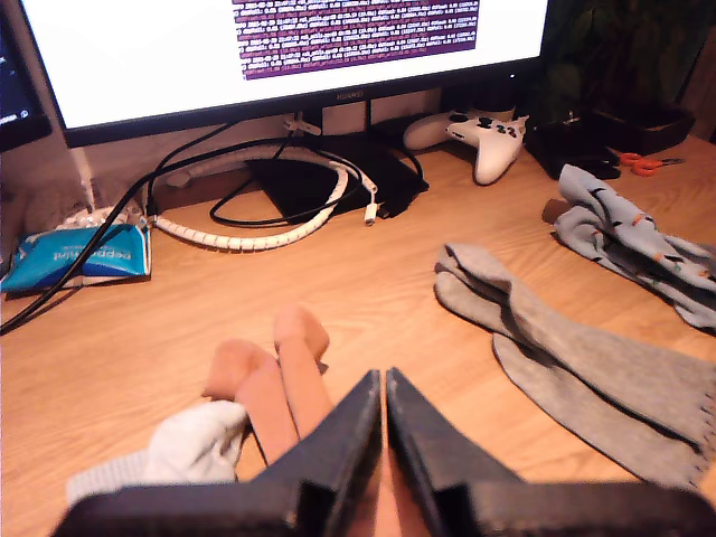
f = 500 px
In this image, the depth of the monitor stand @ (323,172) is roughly 0.610 m.
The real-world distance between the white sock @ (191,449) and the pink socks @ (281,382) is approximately 0.070 m.
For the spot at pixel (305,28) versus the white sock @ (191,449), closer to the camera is the white sock @ (191,449).
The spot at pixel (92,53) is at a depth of 0.413 m.
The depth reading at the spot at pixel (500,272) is 0.428 m.
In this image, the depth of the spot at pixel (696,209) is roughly 0.585 m.
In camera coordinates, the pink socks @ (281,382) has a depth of 0.330 m.
